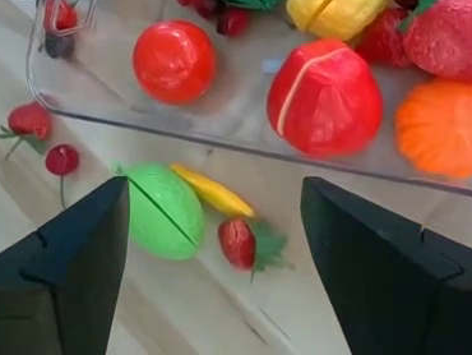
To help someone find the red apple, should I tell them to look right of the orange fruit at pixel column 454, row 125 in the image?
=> no
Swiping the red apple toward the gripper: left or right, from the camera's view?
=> left
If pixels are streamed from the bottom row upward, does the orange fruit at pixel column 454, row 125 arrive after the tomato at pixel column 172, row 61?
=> no
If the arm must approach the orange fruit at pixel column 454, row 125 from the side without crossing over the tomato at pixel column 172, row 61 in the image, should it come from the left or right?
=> right
